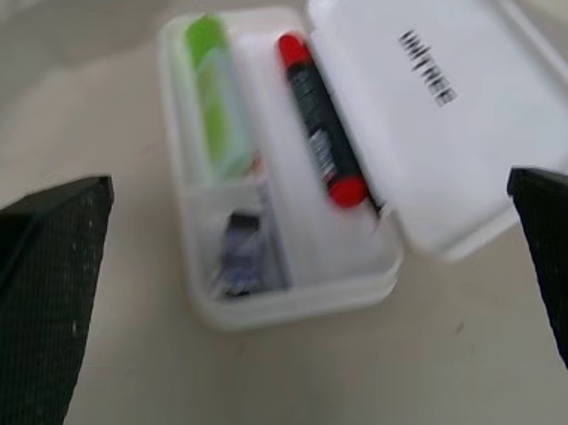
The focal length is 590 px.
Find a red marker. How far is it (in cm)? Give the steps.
Position in the image: (320, 118)
Opposite edges: (307, 134), (340, 120)
Size in pixels = sqrt((340 - 307)^2 + (134 - 120)^2) = 36 px
Real size: about 1.7 cm
Depth = focal length * real size / size in pixels = 590 * 1.7 / 36 = 27.9 cm
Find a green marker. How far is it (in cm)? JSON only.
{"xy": [217, 97], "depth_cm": 27.5}
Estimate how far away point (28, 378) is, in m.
0.07
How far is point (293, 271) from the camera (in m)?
0.24
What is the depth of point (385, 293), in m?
0.24
